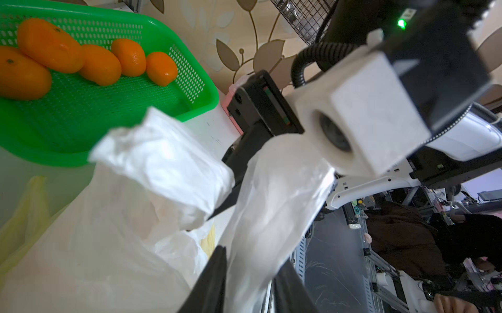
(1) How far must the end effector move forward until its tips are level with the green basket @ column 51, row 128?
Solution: Looking down the gripper's axis, the fingertips are behind the green basket by 22.3cm.
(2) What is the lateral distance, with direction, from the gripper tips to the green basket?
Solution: Taken left-right from the claw, the green basket is located 33.9cm left.
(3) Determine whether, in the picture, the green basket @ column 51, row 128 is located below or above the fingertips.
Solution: The green basket @ column 51, row 128 appears above the fingertips in the picture.
